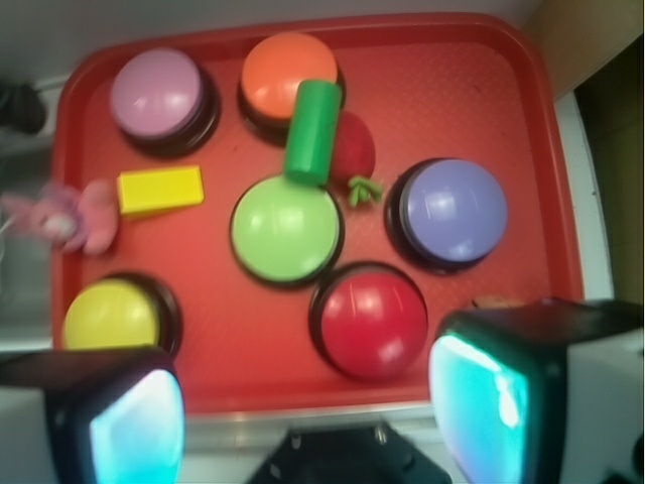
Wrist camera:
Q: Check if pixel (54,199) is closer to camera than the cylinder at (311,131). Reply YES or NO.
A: NO
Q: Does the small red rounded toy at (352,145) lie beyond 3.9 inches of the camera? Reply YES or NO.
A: YES
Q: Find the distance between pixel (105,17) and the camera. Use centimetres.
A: 24.0 centimetres from the camera.
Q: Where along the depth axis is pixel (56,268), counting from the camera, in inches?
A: It's about 9.9 inches away.
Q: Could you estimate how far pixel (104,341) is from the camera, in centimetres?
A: Pixel (104,341) sits about 22.2 centimetres away.
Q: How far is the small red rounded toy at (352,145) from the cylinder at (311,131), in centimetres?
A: That's roughly 3.2 centimetres.
